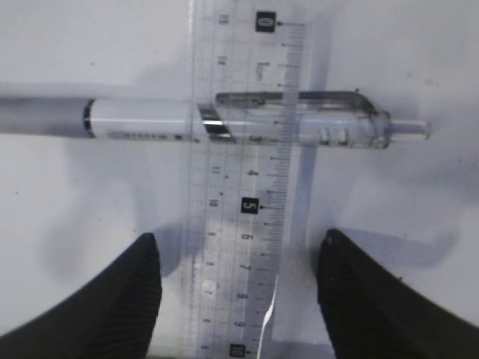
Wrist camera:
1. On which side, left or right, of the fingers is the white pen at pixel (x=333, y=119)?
Right for the white pen at pixel (x=333, y=119).
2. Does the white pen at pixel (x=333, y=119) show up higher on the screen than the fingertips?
Yes.
